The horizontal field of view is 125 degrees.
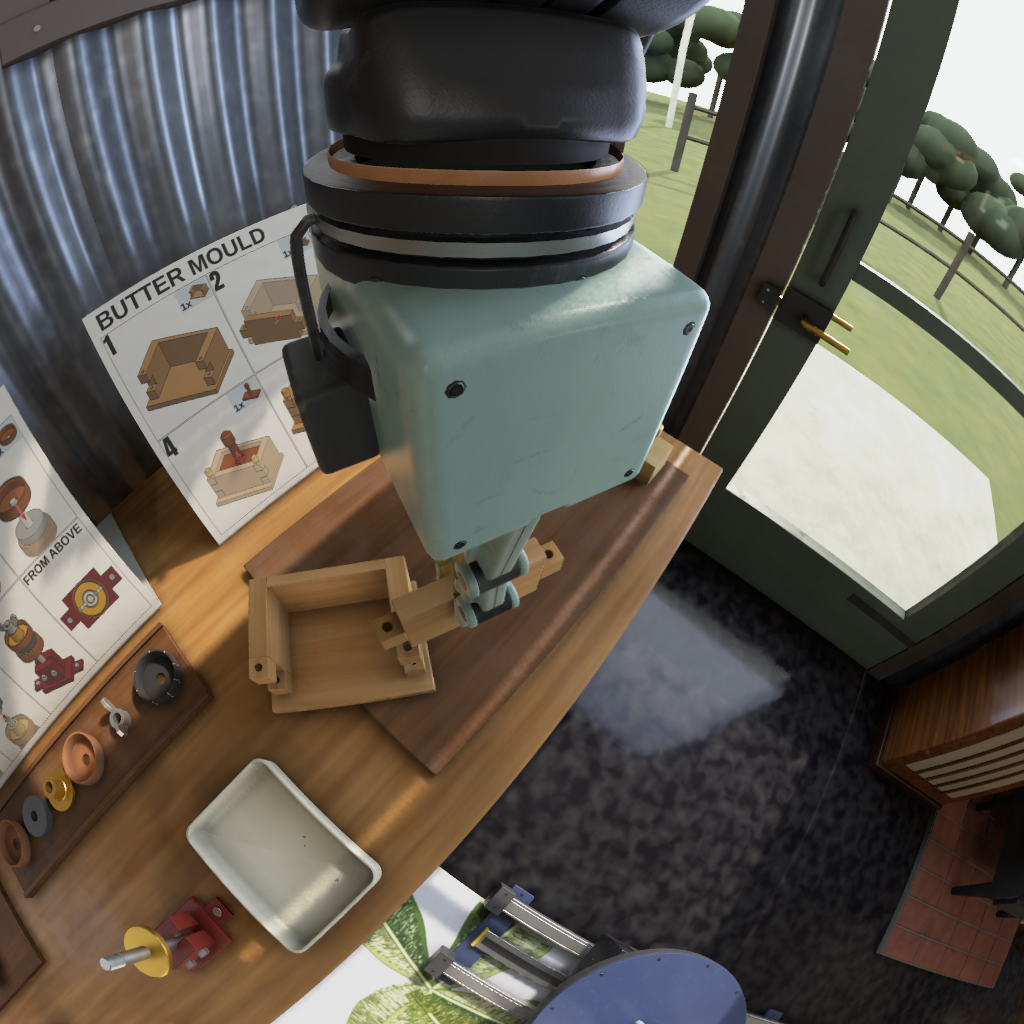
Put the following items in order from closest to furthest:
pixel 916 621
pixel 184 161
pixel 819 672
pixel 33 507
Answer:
pixel 33 507 < pixel 184 161 < pixel 916 621 < pixel 819 672

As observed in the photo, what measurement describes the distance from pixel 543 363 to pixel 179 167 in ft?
1.883

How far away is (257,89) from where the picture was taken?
33.4cm

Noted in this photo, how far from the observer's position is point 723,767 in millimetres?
1061

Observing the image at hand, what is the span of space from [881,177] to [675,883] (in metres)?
1.599

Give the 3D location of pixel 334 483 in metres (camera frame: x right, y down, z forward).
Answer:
(-0.213, -0.034, 0.535)

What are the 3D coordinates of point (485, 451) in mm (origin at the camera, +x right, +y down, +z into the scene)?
(-6, -14, 105)

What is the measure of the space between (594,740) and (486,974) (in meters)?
0.687

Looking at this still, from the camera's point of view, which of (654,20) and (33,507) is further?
(33,507)

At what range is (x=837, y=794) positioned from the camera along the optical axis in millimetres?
995

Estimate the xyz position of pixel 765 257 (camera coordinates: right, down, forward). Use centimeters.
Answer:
(51.1, -51.3, 75.1)

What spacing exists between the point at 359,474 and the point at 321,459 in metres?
0.413

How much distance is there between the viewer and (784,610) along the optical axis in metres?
1.347

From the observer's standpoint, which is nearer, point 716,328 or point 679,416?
point 716,328

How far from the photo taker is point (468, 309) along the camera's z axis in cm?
8.5

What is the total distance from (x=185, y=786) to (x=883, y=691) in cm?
185.8

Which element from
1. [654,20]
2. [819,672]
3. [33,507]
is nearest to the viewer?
[654,20]

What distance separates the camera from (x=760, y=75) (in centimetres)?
50.3

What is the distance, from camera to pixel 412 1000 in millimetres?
659

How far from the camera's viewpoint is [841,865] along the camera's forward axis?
0.861m

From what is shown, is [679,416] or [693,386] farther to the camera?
[679,416]

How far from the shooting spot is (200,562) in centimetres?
45.7

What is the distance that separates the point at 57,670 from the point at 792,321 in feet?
4.275
